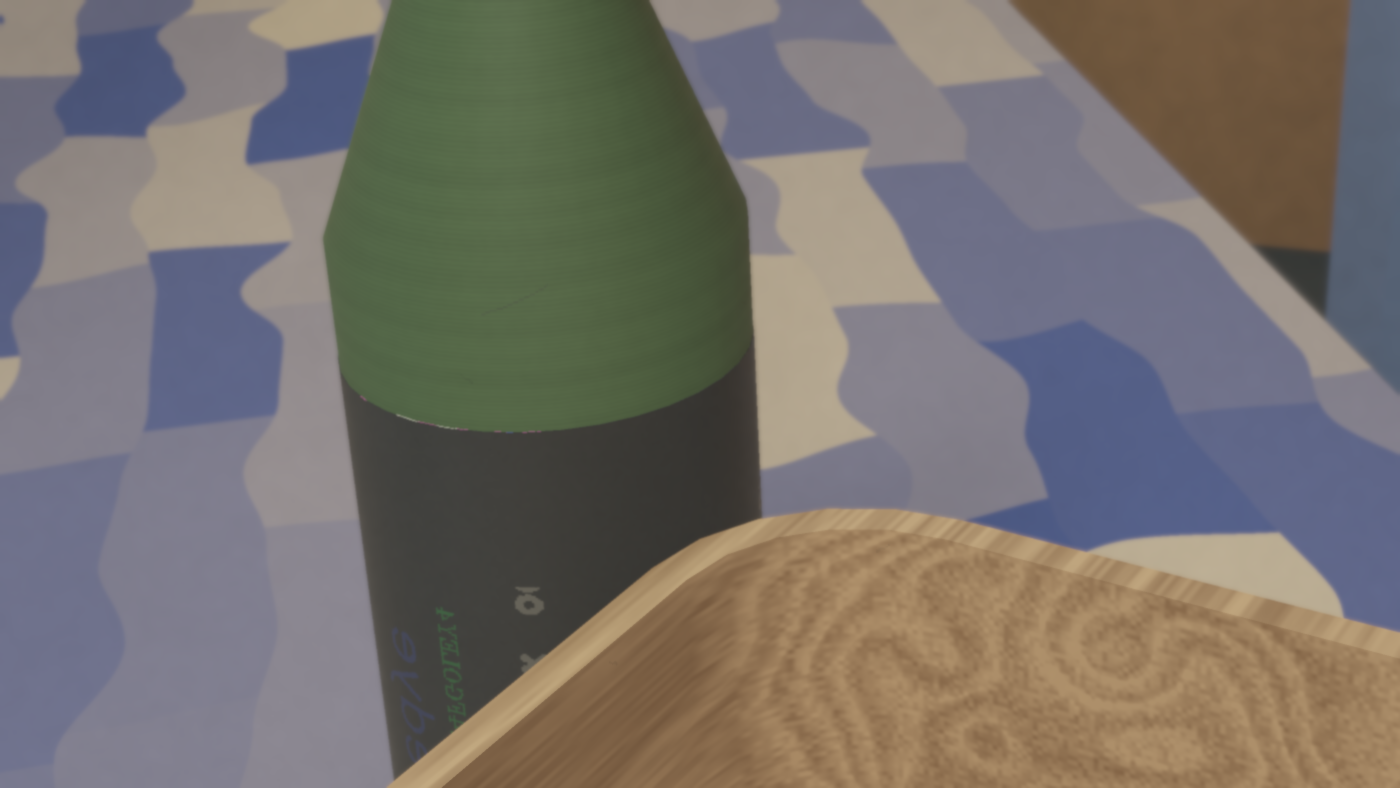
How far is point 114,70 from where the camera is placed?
0.692 m

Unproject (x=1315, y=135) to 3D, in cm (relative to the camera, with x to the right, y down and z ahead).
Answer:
(75.2, -31.6, 279.5)

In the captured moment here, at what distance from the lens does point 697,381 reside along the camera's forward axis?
0.265 metres

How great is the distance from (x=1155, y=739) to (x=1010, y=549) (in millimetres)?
25

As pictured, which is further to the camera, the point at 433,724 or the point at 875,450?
the point at 875,450

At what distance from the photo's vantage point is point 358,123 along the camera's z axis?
0.868 ft

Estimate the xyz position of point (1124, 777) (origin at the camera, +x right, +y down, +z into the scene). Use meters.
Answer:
(0.045, 0.041, 0.243)

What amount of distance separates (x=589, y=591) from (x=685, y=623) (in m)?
0.031

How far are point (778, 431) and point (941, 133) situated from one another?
0.174 m

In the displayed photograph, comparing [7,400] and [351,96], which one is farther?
[351,96]

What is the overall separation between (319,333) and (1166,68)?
2.436m

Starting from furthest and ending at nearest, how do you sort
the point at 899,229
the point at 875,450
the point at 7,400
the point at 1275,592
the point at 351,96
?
the point at 351,96 → the point at 899,229 → the point at 7,400 → the point at 875,450 → the point at 1275,592

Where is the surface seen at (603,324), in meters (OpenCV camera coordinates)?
(-0.011, -0.008, 0.254)

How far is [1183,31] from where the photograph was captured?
2797 millimetres

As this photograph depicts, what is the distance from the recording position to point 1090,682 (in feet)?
0.788

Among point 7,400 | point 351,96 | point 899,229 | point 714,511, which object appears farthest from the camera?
point 351,96

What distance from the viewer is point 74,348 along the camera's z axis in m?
0.512

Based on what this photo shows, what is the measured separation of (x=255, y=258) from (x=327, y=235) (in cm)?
29.2

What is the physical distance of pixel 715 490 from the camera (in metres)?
0.273

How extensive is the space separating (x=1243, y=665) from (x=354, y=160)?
0.374 feet

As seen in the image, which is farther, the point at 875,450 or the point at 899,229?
the point at 899,229

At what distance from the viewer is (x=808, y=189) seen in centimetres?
57.7

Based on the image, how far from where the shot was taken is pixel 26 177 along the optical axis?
2.009 ft
